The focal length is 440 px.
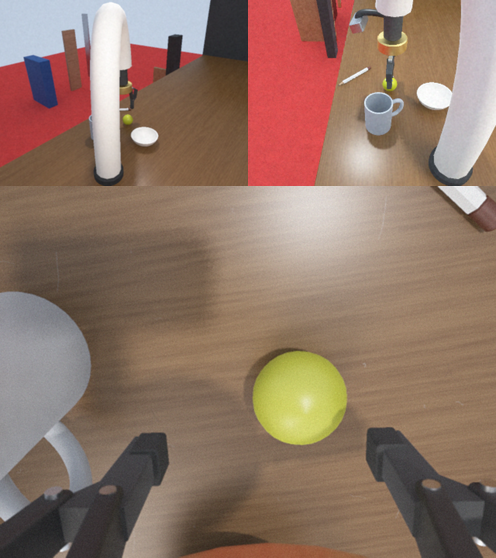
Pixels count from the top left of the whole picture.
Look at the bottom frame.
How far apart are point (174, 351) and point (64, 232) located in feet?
0.240

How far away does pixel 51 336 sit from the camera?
18.5 centimetres

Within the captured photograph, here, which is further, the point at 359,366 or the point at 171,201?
the point at 359,366

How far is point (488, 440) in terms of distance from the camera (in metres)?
0.232

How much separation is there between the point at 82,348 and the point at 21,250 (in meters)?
0.051

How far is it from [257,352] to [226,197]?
2.86 inches

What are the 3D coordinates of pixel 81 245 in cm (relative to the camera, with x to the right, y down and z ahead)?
(-7.7, -5.8, 20.0)

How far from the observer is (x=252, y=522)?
0.246 metres

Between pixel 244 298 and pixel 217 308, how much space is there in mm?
14

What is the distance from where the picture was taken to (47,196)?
0.636 ft

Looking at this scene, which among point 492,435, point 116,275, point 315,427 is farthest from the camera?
point 492,435

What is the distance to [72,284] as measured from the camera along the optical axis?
20.5cm

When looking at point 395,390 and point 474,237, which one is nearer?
point 474,237

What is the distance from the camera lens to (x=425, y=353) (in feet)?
0.712

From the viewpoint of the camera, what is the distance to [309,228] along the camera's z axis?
0.652ft

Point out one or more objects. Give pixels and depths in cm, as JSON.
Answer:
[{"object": "ball", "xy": [299, 397], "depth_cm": 17.9}]

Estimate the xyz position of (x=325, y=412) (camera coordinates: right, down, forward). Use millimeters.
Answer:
(32, 17, 182)

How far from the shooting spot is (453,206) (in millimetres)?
196
